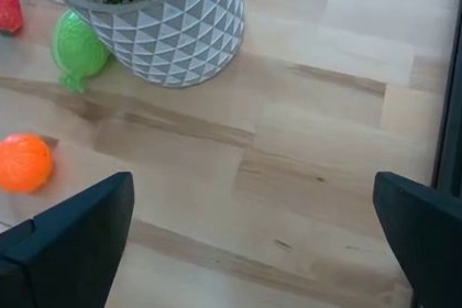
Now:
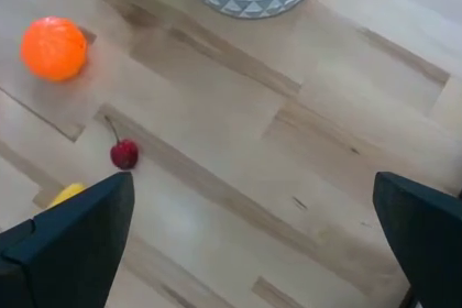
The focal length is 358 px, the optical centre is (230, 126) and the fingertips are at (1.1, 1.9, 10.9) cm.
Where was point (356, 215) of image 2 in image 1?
[341, 240]
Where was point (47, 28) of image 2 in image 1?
[10, 146]
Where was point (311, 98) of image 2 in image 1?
[266, 141]
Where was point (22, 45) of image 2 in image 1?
out of view
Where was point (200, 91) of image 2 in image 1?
[164, 164]
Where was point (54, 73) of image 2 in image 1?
[25, 185]
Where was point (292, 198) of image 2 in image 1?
[274, 241]
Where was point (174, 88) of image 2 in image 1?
[139, 168]
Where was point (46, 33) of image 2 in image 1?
[10, 151]
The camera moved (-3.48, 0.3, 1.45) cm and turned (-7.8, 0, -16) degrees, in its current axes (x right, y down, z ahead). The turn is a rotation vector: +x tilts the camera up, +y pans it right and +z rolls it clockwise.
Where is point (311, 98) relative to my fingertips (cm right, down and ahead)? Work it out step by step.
In image 1: (266, 141)
Lens distortion: small
Without the rotation = (266, 141) rotated by (7.8, 0, 16) degrees = (267, 102)
Parallax in x = 267 - 311 = -44 px
Pixels from centre = 267 - 230 = 37 px
Depth = (focal length * move right - pixels from centre * move ahead) / parallax = (358 * (-3.48) - 37 * 1.45) / (-44) = (-1245.84 - 53.65) / (-44) = -1299.49 / (-44) = 29.5 cm
Right of the camera = (x - centre x) * depth / focal length = (311 - 230) * 29.5 / 358 = 6.7 cm
Down from the camera = (y - centre y) * depth / focal length = (98 - 126) * 29.5 / 358 = -2.3 cm
From the fingertips = (right, down, depth) - fingertips = (6.7, -2.3, 29.5) - (1.1, 1.9, 10.9) = (5.6, -4.2, 18.6) cm
If I closed now, would that point be between the fingertips? no
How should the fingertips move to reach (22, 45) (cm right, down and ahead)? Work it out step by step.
In image 1: out of view, so can't triangulate
Depth by eye: about 28.7 cm
Right of the camera: about -16.8 cm
Down from the camera: about -6.6 cm
From the fingertips = (right, down, depth) - fingertips = (-16.8, -6.6, 28.7) - (1.1, 1.9, 10.9) = (-17.9, -8.5, 17.8) cm
If I closed now, would that point be between the fingertips? no
